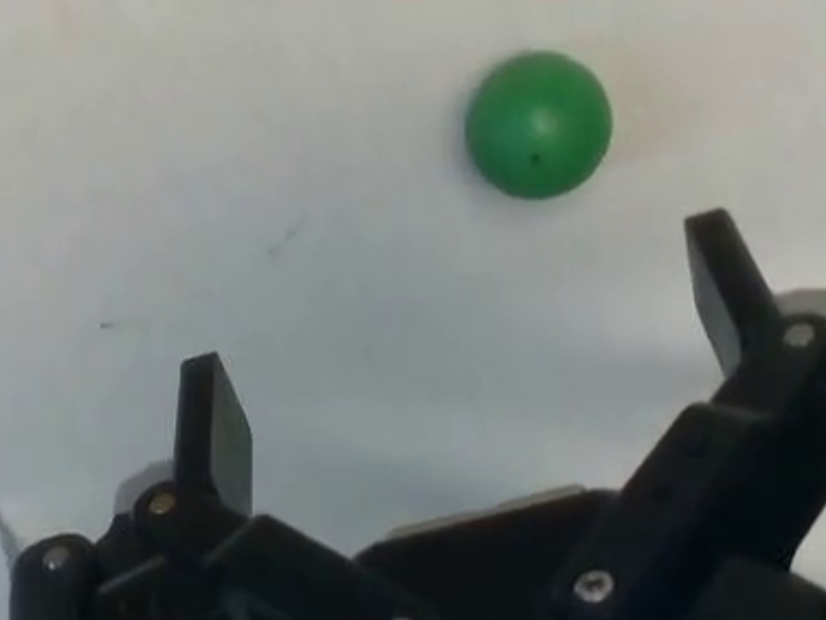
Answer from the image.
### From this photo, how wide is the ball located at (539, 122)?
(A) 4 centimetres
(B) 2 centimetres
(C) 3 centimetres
A

